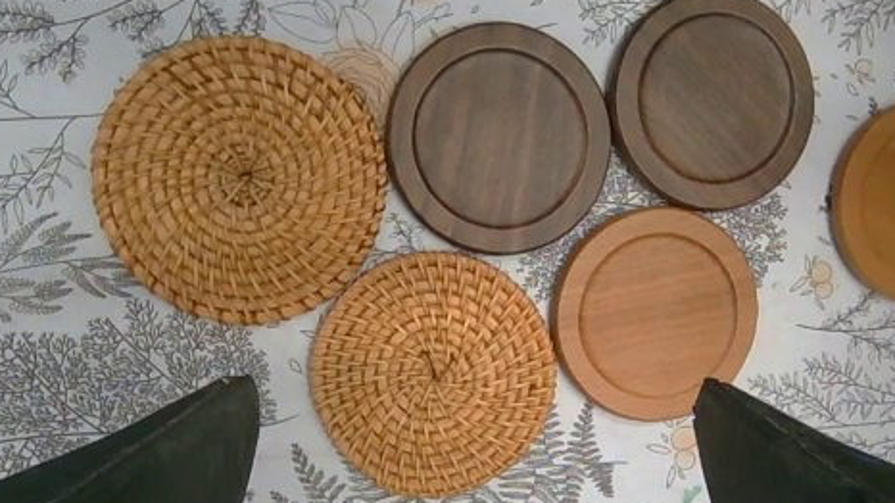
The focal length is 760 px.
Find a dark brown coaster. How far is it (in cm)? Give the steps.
Position in the image: (496, 118)
Edge pixels: (499, 23), (499, 252)
Apparent size = 252 − 23 = 229 px
Actual size ≈ 8.8 cm
Depth = focal length × actual size ÷ apparent size = 760 × 8.8 ÷ 229 = 29.2 cm
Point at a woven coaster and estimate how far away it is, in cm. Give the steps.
Position in the image: (241, 179)
Edge pixels: (93, 180), (385, 180)
Apparent size = 385 − 93 = 292 px
Actual size ≈ 10.7 cm
Depth = focal length × actual size ÷ apparent size = 760 × 10.7 ÷ 292 = 27.8 cm
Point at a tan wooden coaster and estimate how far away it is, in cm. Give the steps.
Position in the image: (655, 313)
Edge pixels: (572, 374), (738, 249)
Apparent size = √((738 − 572)² + (374 − 249)²) = 208 px
Actual size ≈ 8.8 cm
Depth = focal length × actual size ÷ apparent size = 760 × 8.8 ÷ 208 = 32.2 cm
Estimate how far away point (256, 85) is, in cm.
27.9
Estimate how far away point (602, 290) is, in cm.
30.9
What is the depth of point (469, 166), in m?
0.29
